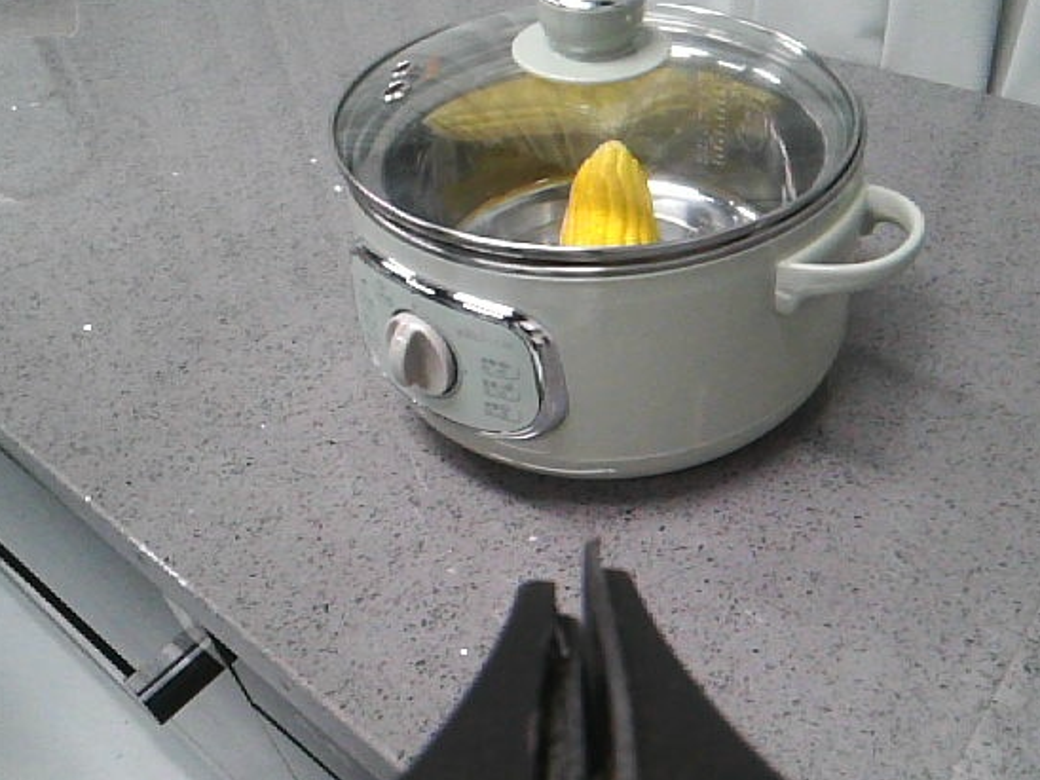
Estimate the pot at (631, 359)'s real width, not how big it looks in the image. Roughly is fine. That'd be about 10 in.
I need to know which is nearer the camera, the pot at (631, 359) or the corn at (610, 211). It looks like the pot is nearer.
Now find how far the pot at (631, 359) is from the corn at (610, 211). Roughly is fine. Approximately 4 in.
